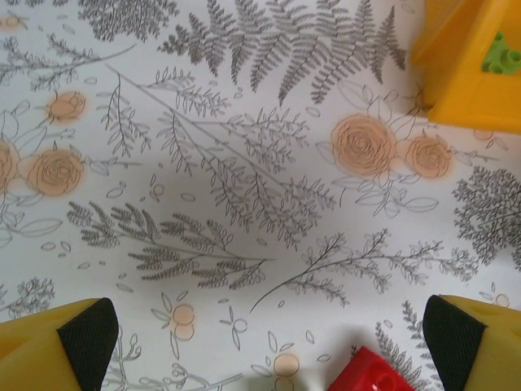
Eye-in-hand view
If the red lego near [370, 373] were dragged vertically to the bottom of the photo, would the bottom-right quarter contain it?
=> yes
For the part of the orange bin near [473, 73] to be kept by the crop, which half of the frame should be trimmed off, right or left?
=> left
